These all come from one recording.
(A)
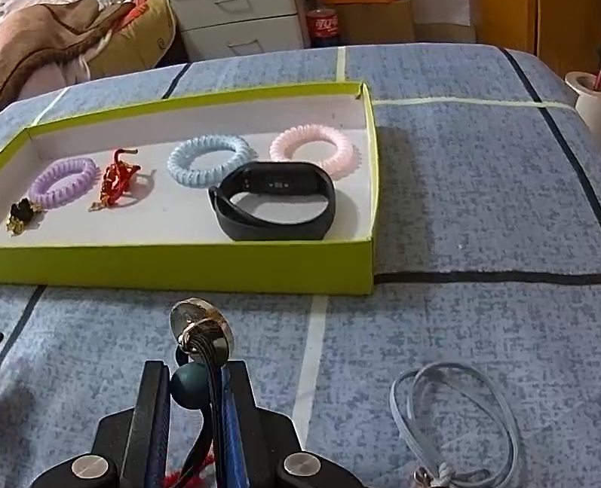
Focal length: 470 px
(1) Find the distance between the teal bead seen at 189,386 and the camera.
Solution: 0.105 m.
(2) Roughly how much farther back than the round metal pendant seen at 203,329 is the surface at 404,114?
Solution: 0.190 m.
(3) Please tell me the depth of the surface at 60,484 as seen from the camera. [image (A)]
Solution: 0.059 m.
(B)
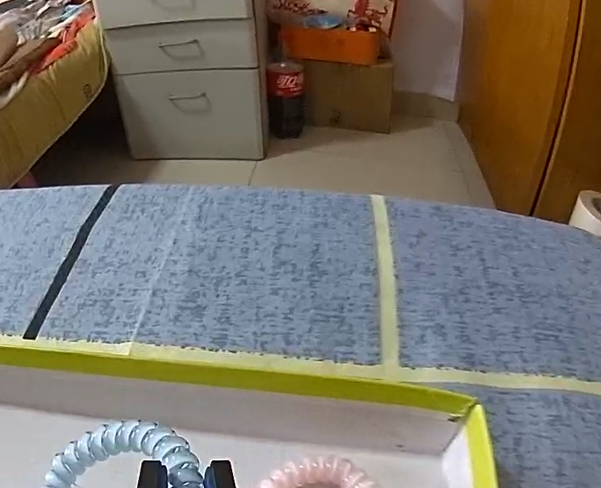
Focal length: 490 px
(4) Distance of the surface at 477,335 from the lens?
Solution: 0.199 m.
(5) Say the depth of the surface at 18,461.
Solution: 0.137 m.
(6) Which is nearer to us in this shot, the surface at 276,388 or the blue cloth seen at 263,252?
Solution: The surface at 276,388.
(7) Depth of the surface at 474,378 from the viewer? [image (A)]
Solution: 0.168 m.
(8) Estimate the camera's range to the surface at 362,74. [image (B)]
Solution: 1.387 m.
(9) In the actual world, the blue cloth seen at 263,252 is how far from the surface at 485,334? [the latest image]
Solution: 0.108 m.
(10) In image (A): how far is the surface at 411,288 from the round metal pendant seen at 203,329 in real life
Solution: 0.111 m.
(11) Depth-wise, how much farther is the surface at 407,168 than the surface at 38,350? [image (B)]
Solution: 1.205 m.
